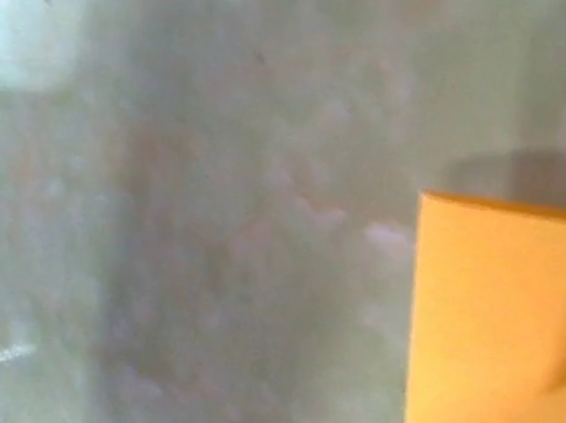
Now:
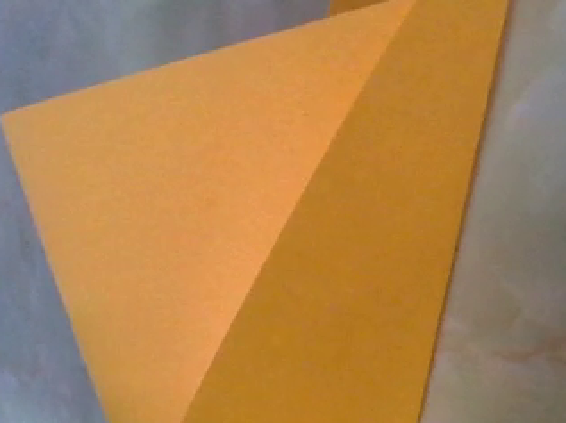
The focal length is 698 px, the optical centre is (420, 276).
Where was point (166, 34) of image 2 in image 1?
[475, 151]
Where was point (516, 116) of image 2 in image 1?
out of view
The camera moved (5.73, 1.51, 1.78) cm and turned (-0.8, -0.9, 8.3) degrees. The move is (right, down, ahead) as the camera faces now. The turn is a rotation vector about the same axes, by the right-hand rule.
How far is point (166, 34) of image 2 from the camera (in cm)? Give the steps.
In image 1: (475, 151)
Lens distortion: small
Corrected for the turn = (475, 151) rotated by (0.8, 0.9, -8.3) degrees = (467, 133)
Parallax in x = 467 - 166 = 301 px
Pixels from centre = 467 - 420 = 47 px
Depth = (focal length * move right - pixels from centre * move ahead) / parallax = (698 * 5.73 - 47 * 1.78) / 301 = (3999.54 - 83.66) / 301 = 3915.88 / 301 = 13.0 cm
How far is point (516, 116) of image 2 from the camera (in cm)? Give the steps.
In image 1: out of view, so can't triangulate
Estimated depth ≈ 8.0 cm
